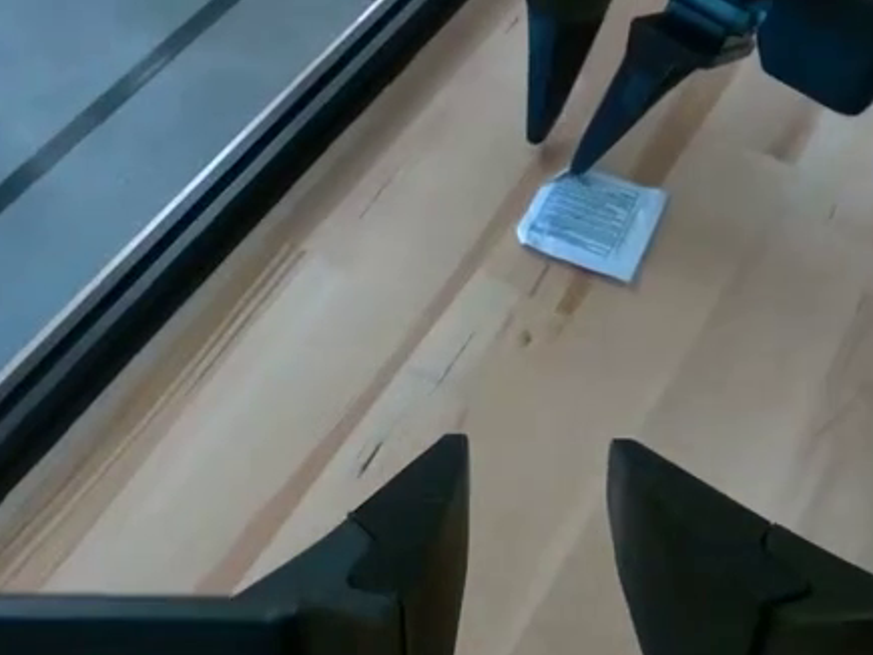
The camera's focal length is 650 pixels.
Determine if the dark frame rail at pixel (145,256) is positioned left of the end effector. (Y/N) Y.
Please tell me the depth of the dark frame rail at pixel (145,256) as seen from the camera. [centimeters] 26.2 centimetres.
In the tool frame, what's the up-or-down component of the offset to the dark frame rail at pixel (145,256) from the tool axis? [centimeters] Up by 0.6 centimetres.
